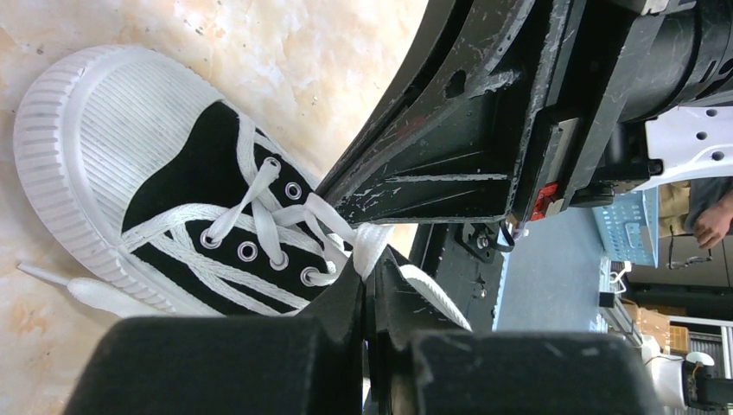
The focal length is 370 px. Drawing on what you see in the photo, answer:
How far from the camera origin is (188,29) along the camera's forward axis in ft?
0.662

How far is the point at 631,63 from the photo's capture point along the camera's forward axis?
10.6cm

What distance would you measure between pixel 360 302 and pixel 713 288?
205.97 inches

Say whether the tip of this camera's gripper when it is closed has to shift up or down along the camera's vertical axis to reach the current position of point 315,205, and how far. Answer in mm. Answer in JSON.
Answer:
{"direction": "up", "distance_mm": 20}

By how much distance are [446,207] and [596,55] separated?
0.250ft

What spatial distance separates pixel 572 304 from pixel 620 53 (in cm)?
60.2

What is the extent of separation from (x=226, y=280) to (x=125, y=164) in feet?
0.195

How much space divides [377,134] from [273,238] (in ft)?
0.211

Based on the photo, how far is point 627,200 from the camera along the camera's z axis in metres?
0.654

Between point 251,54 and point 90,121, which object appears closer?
point 90,121

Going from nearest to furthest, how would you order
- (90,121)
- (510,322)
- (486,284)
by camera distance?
(90,121) < (486,284) < (510,322)

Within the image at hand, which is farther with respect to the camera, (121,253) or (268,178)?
(268,178)

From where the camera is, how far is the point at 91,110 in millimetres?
133

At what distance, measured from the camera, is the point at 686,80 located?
0.423 feet

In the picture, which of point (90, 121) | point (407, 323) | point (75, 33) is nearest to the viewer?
point (407, 323)

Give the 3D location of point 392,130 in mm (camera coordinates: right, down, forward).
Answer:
(7, -28, 135)

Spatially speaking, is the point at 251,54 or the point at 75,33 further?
the point at 251,54

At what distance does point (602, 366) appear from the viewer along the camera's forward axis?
31mm

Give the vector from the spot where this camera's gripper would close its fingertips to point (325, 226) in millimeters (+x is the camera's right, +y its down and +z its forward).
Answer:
(-21, -11, 19)

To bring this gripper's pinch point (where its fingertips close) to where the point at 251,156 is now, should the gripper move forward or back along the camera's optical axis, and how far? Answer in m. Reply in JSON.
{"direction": "forward", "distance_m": 0.019}

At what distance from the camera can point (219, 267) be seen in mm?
157

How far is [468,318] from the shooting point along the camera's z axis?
373 millimetres

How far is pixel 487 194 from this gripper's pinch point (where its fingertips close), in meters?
0.056

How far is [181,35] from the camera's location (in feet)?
0.653

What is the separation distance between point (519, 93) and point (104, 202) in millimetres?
151

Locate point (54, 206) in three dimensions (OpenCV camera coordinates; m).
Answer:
(-0.116, -0.001, 0.134)

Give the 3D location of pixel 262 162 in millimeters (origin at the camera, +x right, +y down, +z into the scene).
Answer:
(-50, -21, 171)
